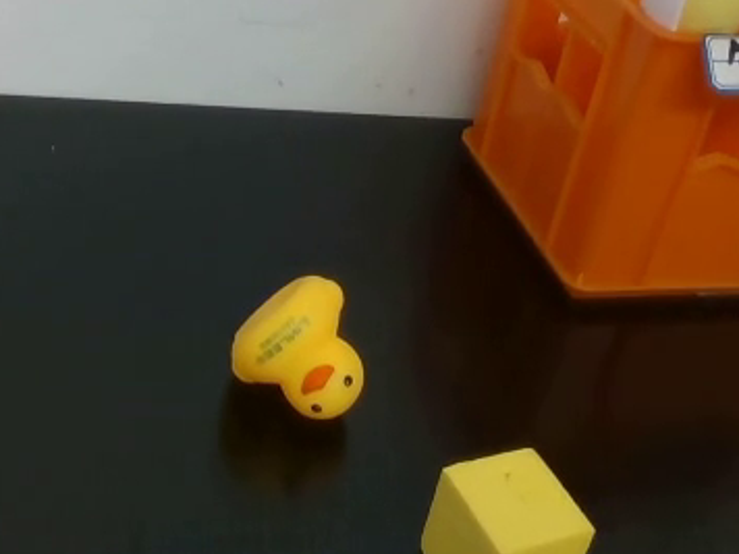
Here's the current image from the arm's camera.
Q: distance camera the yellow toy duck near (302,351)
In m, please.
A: 0.449 meters.
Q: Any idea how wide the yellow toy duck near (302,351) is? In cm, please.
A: 4.7 centimeters.
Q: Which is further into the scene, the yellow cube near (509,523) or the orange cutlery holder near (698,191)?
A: The orange cutlery holder.
